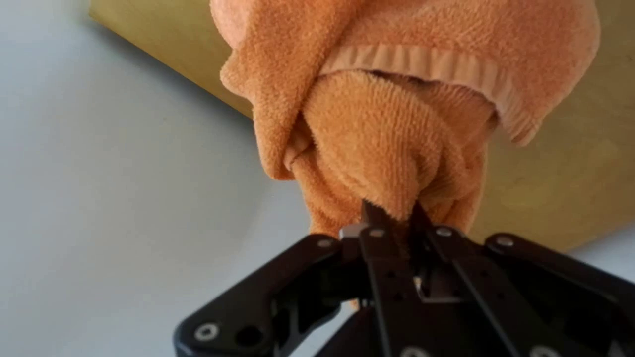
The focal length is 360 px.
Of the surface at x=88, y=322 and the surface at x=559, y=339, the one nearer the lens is the surface at x=559, y=339.
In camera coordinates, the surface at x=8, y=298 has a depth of 41.1 centimeters.
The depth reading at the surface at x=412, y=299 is 8.7 centimeters.
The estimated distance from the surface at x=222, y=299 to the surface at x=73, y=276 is 44.0 centimeters.
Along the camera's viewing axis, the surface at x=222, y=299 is 9.4 centimeters out.
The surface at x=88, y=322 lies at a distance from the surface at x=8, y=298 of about 8.7 centimeters.
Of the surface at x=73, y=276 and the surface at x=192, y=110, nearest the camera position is the surface at x=73, y=276.
